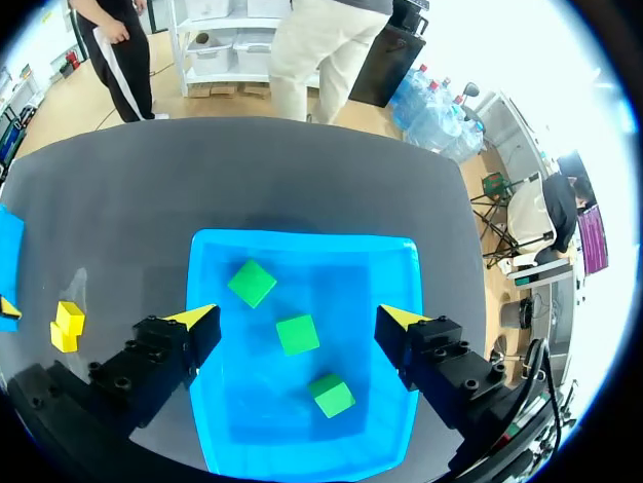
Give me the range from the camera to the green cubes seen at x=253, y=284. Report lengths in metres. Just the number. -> 0.167
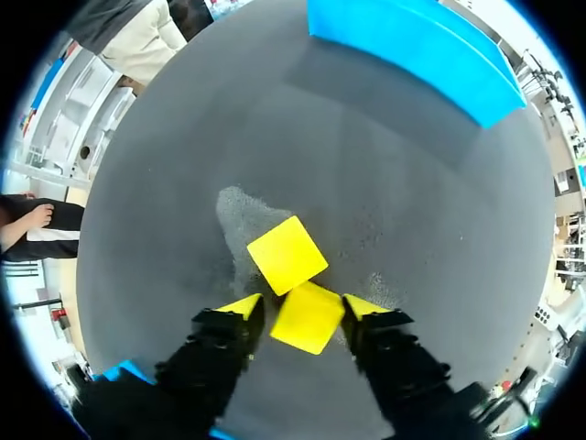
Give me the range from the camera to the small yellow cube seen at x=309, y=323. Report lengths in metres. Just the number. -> 0.090
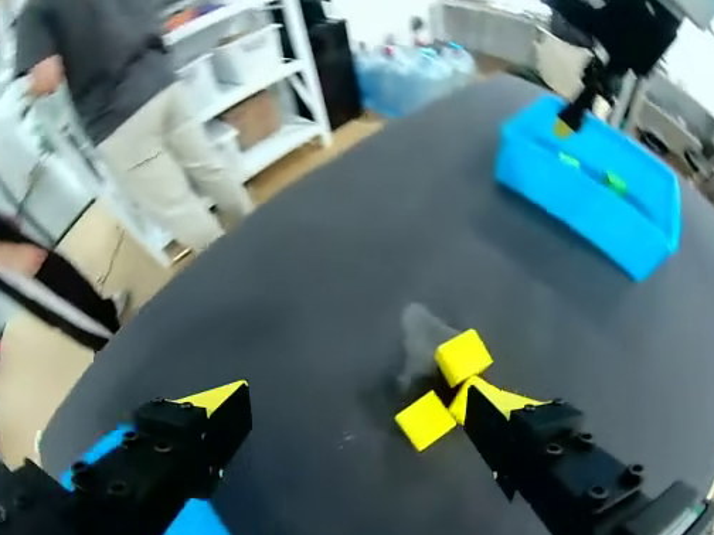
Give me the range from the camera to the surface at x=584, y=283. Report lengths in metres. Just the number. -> 0.236
